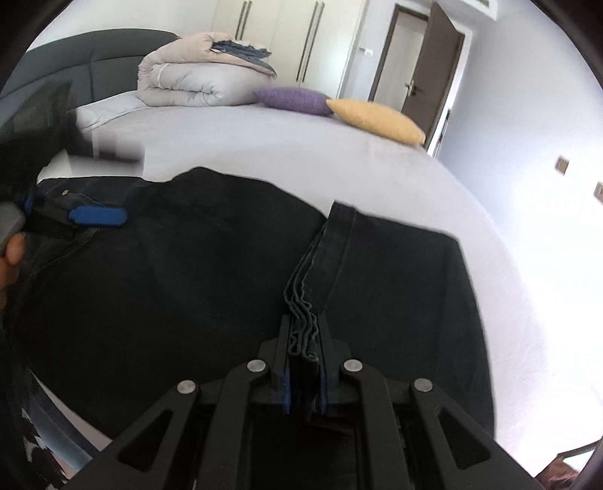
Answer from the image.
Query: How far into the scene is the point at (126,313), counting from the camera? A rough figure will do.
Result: 11 cm
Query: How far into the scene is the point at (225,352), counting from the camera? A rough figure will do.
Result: 11 cm
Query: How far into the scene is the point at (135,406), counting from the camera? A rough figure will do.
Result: 7 cm
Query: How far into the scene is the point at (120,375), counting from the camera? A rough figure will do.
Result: 8 cm
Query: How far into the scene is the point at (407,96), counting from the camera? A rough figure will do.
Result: 173 cm
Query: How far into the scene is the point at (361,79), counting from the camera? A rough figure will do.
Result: 216 cm
